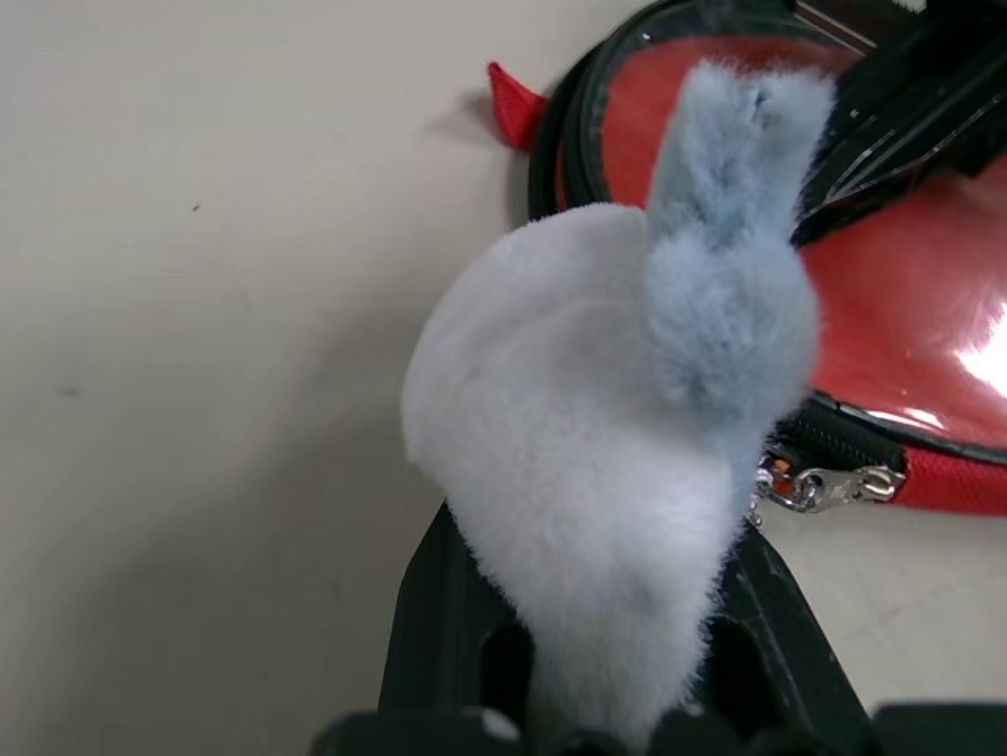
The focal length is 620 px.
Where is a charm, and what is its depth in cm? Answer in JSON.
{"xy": [600, 474], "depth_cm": 5.6}
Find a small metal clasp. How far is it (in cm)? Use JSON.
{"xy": [812, 487], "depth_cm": 12.1}
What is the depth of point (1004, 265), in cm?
14.4
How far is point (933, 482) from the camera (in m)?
0.12
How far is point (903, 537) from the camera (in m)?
0.13
